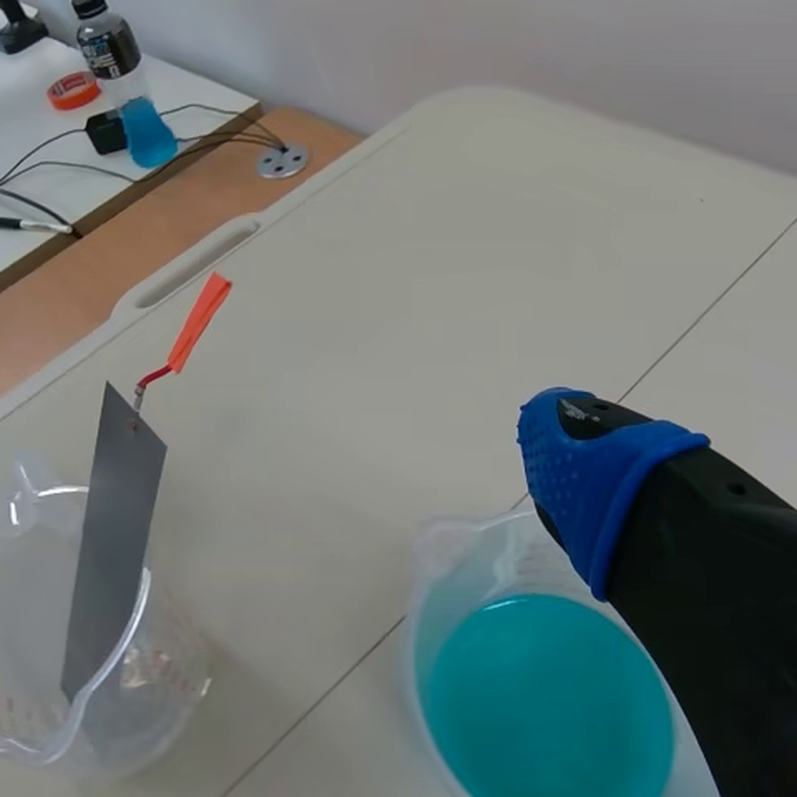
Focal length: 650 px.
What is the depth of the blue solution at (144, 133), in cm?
91.3
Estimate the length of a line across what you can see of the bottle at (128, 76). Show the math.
True span ≈ 6.0 cm
Edges: (103, 89), (143, 70)
Apparent span = sqrt((143 - 103)^2 + (89 - 70)^2) = 44 px
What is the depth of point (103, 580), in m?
0.233
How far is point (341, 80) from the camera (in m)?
0.843
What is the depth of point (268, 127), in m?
0.945
